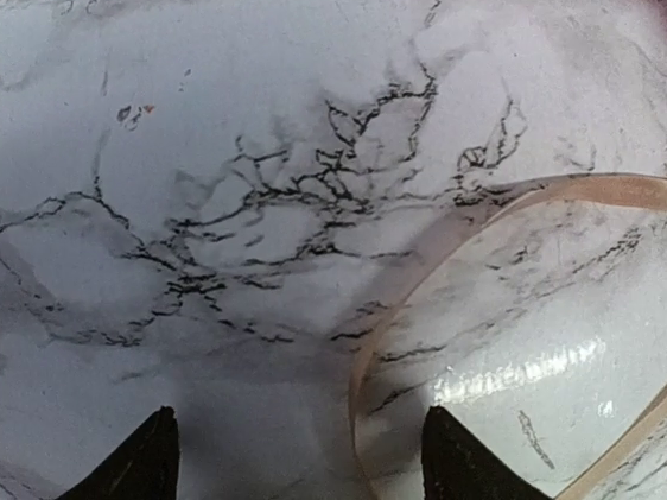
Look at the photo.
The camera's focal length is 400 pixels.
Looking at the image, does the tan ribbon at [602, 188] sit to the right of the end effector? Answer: Yes.
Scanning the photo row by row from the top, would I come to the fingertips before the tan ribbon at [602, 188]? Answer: No.
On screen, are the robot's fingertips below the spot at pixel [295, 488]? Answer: No.
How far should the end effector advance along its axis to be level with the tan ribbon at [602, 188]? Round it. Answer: About 3 cm.
